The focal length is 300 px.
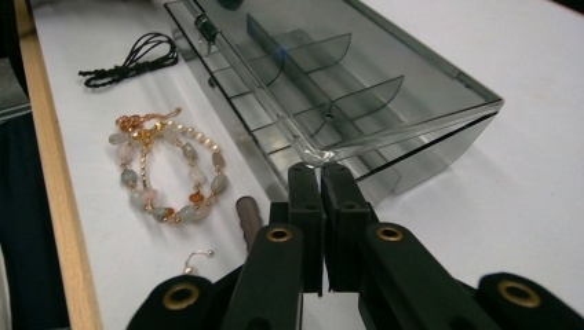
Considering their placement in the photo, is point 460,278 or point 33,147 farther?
point 33,147

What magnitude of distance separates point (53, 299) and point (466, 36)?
411 millimetres

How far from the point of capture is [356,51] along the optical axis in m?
0.229

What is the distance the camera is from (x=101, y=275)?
0.449ft

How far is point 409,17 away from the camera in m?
0.311

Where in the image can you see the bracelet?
(168,168)

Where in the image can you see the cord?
(130, 61)

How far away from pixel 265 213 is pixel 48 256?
17.9 cm

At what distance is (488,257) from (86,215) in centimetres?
20.9

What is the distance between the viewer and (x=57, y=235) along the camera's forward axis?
167 mm

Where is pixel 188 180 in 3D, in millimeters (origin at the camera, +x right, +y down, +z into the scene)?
(-59, 9, 171)

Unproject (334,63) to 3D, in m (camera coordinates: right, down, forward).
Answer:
(0.034, -0.082, 0.241)

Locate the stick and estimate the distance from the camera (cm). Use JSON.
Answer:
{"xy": [248, 217], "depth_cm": 15.4}

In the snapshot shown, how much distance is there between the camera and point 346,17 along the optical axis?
0.741ft

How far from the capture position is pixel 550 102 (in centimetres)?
23.6

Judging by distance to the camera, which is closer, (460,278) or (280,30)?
(460,278)

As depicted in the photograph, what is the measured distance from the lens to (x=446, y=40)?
285 millimetres

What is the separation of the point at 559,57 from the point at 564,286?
0.240 metres

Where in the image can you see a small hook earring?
(190,270)

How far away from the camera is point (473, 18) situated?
0.318 m
